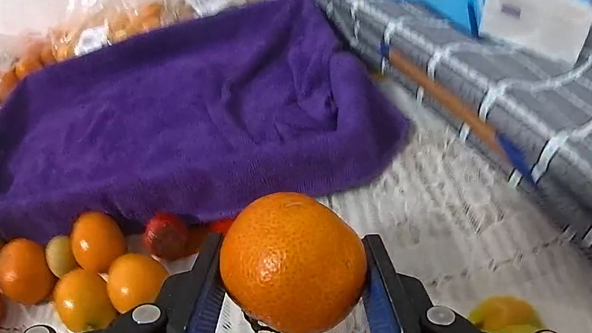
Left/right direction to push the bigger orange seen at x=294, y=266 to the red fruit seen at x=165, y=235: left.
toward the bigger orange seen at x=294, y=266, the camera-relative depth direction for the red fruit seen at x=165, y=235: closer
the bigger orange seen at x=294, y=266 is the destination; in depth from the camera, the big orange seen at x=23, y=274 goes closer
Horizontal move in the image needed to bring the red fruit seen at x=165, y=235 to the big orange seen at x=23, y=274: left.
